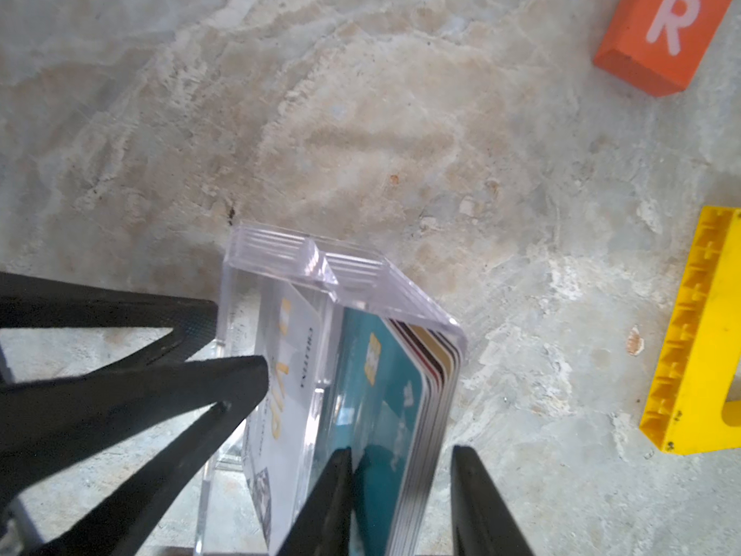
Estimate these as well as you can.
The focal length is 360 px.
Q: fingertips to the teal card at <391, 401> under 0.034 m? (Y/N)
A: Y.
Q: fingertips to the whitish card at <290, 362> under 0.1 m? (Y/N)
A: Y.
